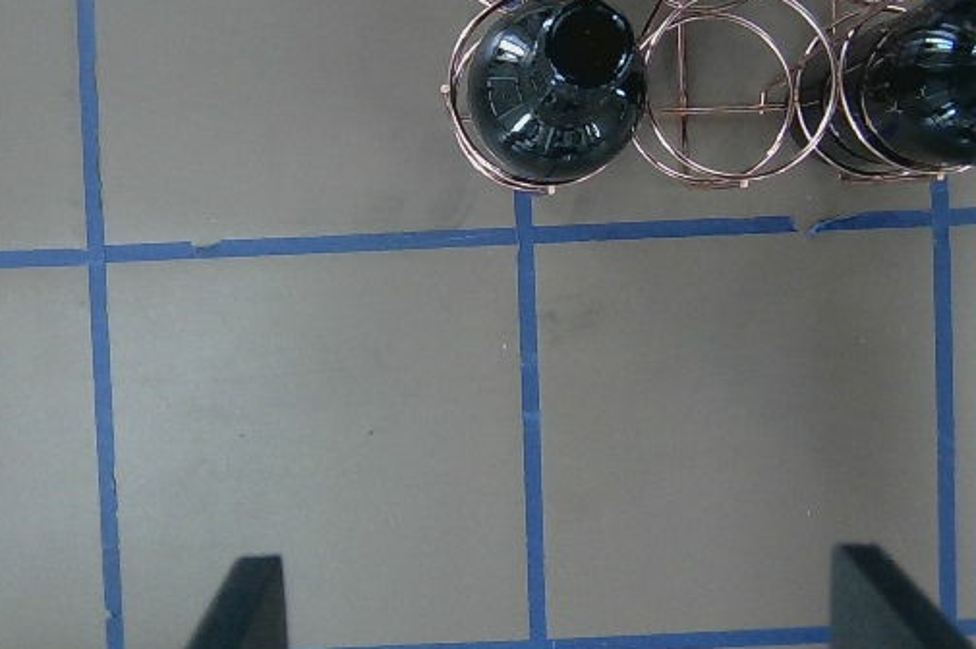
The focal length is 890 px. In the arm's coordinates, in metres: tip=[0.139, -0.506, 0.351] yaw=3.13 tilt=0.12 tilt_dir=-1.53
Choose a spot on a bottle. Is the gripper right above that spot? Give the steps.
Bottle: pixel (555, 76)
Spot straight below the gripper: (513, 357)
Error right in the picture ≈ 0.008 m
Error up in the picture ≈ 0.108 m
Picture right, in the arm's axes = (cos(yaw), sin(yaw)) = (cos(3.13), sin(3.13)) = (-1.000, 0.012)
Picture up, in the arm's axes = (-sin(yaw), cos(yaw)) = (-0.012, -1.000)
Move = error right × picture right + error up × picture up = 0.008 × (-1.000, 0.012) + 0.108 × (-0.012, -1.000) = (-0.009, -0.108) m
Goal = tip + move = (0.139, -0.506) + (-0.009, -0.108) = (0.130, -0.614) m
Distance to move = √((-0.009)² + (-0.108)²) = 0.108 m
Lined up (within 0.02 m)? 0.108 ≥ 0.02, so no
